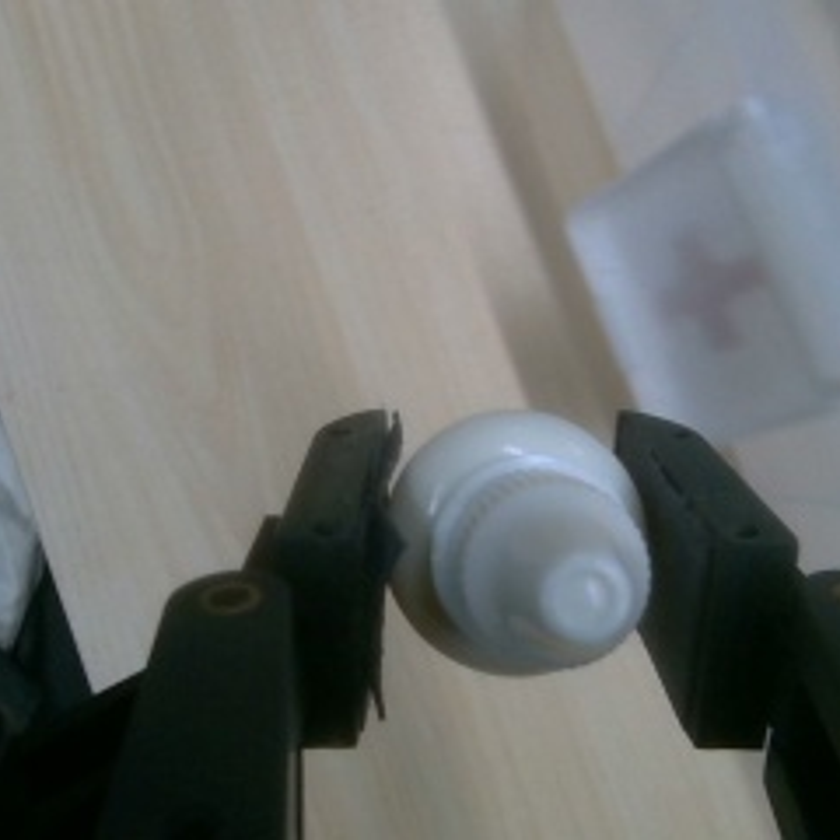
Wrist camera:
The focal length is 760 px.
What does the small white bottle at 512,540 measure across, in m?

0.027m

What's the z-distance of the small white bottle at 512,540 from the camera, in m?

0.077m

